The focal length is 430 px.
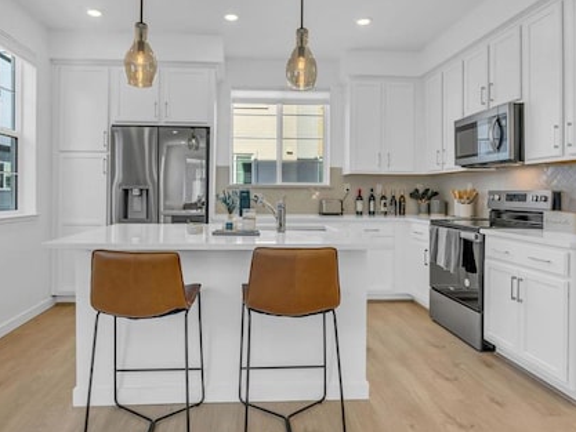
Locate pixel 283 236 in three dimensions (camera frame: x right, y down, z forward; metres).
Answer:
(-0.03, 0.12, 2.54)

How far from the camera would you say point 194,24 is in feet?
13.0

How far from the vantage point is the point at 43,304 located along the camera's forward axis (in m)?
4.06

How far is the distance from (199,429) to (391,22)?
3.70 metres

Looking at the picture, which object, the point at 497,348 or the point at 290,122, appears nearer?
the point at 497,348

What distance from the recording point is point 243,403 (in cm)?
242

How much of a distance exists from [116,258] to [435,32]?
3856 millimetres

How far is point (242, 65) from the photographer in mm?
5020

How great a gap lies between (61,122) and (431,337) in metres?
4.06

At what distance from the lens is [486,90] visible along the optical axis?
3698mm

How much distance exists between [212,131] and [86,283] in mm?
2453

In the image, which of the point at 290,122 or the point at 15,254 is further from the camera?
the point at 290,122

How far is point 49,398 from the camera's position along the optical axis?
2.43 meters

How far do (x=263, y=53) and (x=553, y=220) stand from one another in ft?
11.0

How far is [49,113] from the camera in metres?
4.13

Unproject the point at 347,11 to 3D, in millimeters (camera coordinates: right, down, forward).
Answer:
(518, -1814, 3697)

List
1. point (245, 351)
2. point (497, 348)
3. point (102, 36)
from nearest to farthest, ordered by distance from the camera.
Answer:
point (245, 351)
point (497, 348)
point (102, 36)

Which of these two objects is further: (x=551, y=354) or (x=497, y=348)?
(x=497, y=348)

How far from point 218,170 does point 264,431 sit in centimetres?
337

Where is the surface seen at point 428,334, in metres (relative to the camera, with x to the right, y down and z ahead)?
(1.17, 0.99, 3.73)

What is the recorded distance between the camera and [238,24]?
396 centimetres

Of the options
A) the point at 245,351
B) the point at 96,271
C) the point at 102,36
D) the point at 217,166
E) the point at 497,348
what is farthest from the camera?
the point at 217,166

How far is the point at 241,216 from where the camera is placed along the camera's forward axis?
284 cm
